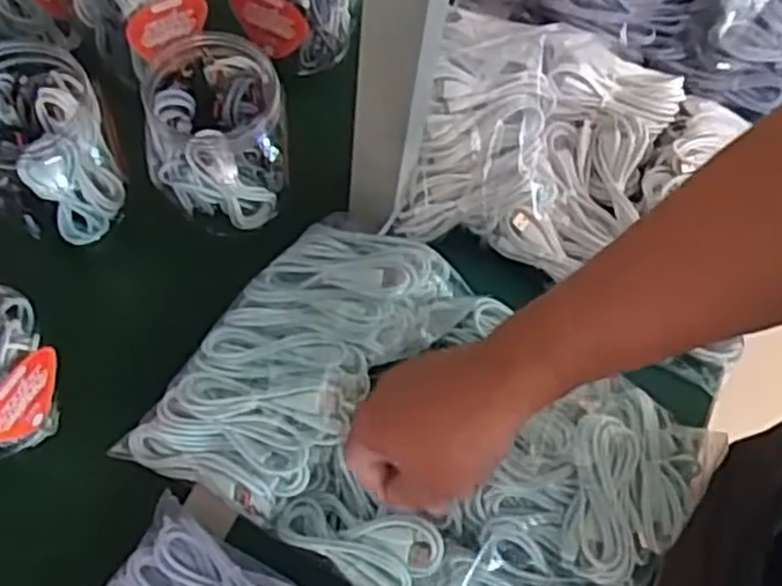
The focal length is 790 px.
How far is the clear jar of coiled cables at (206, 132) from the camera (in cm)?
60.2
